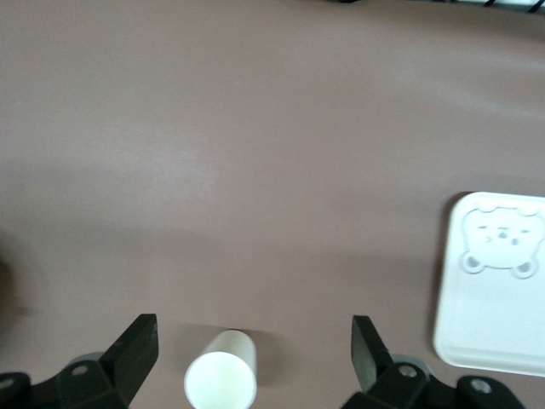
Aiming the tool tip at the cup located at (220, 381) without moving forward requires 50 mm left and 144 mm down.
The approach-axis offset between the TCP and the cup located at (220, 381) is 183 mm.
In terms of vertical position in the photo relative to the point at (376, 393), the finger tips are further up.
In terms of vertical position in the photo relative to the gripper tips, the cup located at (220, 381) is further down.
